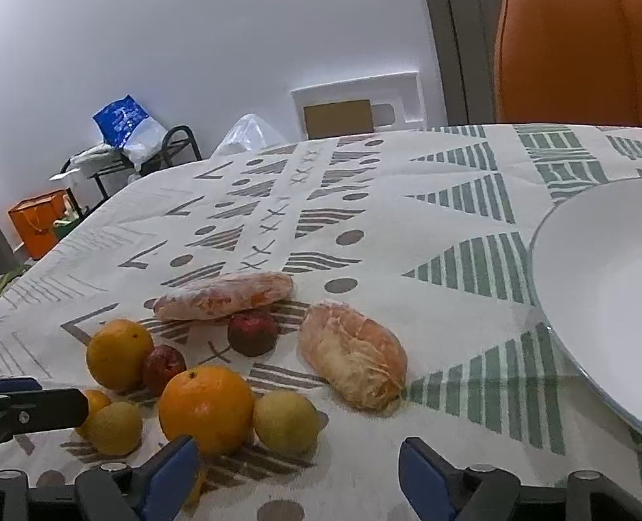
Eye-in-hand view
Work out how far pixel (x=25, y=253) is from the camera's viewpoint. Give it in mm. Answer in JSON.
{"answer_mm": 2458}

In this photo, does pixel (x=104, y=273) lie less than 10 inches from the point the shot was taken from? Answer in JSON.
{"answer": false}

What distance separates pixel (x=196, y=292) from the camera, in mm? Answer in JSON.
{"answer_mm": 249}

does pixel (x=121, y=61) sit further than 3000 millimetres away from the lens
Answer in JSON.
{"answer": false}

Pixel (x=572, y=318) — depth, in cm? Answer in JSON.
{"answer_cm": 18.6}

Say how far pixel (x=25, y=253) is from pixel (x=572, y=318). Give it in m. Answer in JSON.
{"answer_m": 2.915}

